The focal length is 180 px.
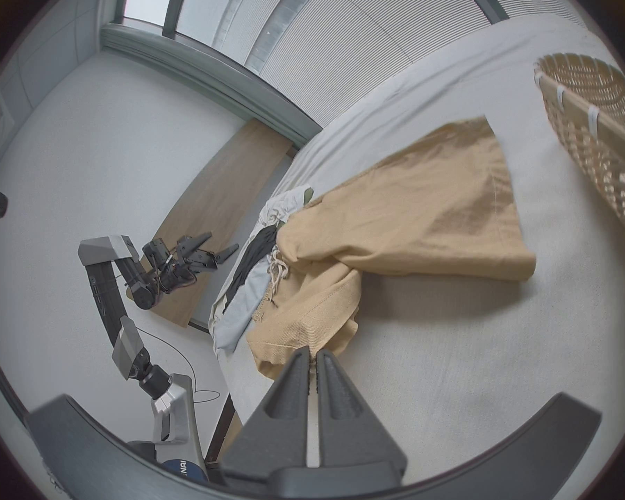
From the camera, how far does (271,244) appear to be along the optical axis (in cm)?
54.7

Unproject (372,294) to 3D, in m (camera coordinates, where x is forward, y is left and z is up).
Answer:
(0.201, -0.070, -0.052)

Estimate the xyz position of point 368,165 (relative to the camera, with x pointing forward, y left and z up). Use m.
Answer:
(0.356, -0.120, 0.183)

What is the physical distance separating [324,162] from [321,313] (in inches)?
24.35

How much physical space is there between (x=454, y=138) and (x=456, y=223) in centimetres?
14.6

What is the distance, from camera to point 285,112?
3.572ft

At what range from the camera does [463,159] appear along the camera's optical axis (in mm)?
158

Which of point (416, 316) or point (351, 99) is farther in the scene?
point (351, 99)

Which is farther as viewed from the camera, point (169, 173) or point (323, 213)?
point (169, 173)

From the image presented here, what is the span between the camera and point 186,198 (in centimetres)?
91.0

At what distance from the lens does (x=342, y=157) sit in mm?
507

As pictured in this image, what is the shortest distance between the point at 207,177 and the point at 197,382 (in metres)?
1.291

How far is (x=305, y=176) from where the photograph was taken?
0.723 meters

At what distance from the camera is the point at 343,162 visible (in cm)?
47.4

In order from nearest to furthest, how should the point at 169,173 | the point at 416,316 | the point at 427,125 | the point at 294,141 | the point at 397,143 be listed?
1. the point at 416,316
2. the point at 427,125
3. the point at 397,143
4. the point at 169,173
5. the point at 294,141

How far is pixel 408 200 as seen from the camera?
18.9cm

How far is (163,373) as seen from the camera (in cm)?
33.2

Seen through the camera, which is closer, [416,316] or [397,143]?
[416,316]

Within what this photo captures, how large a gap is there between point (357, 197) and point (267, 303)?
0.279 m

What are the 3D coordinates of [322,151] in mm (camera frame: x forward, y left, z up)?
(729, -43, 431)

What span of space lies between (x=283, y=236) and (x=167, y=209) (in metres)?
0.997

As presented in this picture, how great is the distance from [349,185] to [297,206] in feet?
0.813

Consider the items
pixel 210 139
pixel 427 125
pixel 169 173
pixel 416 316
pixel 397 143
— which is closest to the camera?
pixel 416 316
